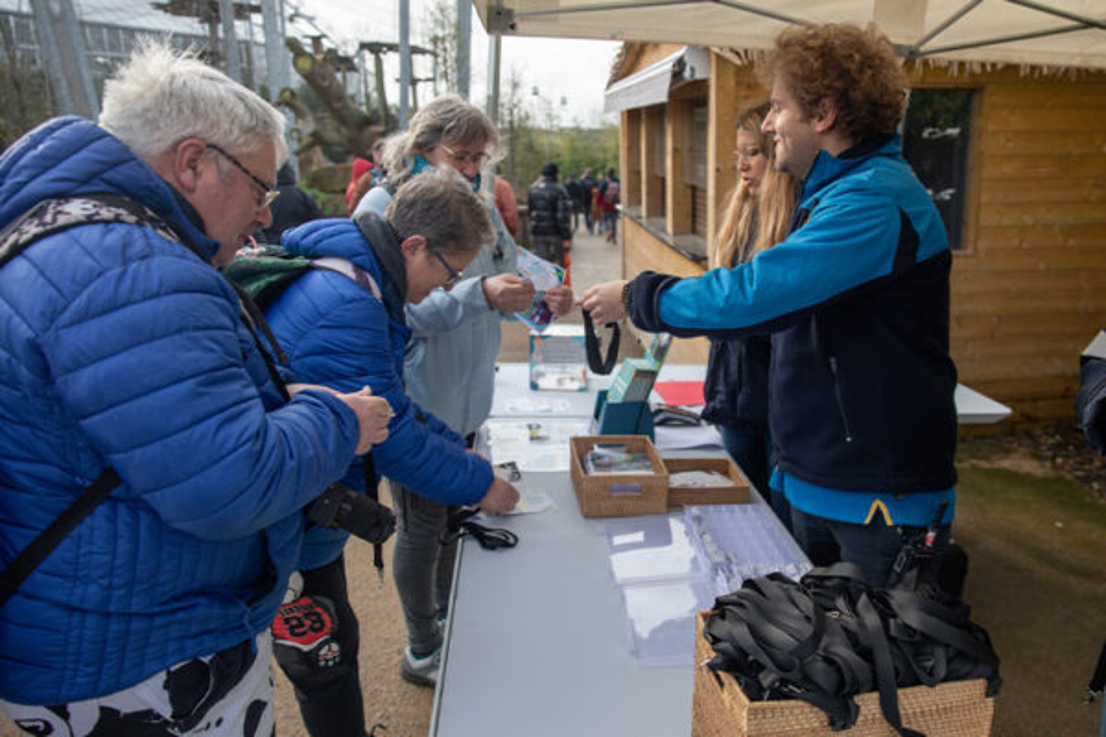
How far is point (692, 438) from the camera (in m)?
2.62
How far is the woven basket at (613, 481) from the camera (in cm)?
194.2
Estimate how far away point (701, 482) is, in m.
2.00
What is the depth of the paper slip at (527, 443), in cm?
254.3
